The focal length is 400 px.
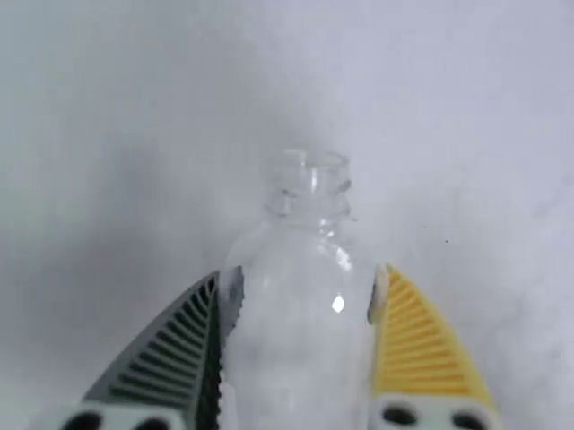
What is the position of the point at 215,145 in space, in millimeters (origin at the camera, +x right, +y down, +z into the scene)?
(-32, -31, 179)

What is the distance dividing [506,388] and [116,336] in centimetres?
16.6

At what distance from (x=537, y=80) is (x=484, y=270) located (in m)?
0.087

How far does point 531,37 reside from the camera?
0.179 metres

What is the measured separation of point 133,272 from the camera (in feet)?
0.575

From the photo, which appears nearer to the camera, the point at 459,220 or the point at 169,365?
the point at 169,365

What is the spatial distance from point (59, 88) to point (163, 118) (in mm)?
49

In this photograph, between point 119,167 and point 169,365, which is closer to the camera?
point 169,365

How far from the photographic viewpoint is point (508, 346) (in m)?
0.170

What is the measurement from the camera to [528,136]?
0.578ft

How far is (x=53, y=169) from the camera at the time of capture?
0.588 feet

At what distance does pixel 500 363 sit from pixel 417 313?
70mm

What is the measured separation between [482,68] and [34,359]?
0.762ft

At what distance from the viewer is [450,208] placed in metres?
0.175

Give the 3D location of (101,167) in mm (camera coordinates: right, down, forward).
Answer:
(-82, -22, 179)

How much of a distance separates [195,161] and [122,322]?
76 millimetres

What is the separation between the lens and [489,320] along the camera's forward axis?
171 mm

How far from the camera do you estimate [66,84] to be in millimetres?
182

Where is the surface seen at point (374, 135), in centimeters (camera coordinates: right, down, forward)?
(3.8, -3.5, 17.7)

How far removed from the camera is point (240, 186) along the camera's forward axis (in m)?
0.177

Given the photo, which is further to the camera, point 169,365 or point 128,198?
point 128,198
